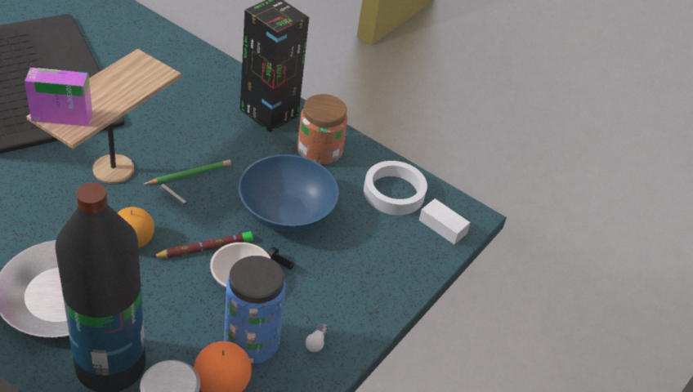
Operator: Find the distance between the box at (273, 63) and the camera. Report lengths in metres.
Robot: Around 1.40 m.
Operator: Depth difference? the jar at (322, 128) vs. the spot at pixel (173, 350). Report lengths in metres.
Robot: That's about 0.23 m.
Operator: Give me the depth of the spot at pixel (663, 122). Report lengths in metres.
Robot: 2.72 m.
